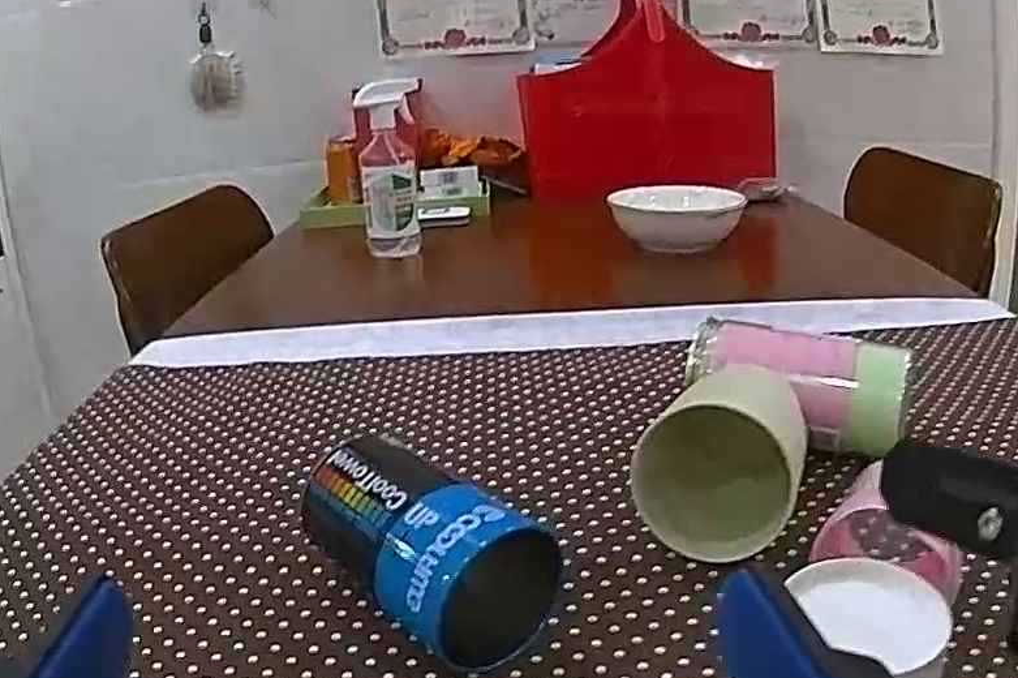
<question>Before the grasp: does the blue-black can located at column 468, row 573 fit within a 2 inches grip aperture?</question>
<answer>no</answer>
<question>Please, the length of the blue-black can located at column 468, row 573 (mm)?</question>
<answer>121 millimetres</answer>
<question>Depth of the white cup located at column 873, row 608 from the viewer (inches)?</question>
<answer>7.5 inches</answer>
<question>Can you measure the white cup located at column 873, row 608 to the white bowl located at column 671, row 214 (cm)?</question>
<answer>71.9 centimetres</answer>
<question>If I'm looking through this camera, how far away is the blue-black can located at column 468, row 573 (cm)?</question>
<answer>30.6 centimetres</answer>
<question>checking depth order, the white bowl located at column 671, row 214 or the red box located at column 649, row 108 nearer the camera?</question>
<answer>the white bowl</answer>
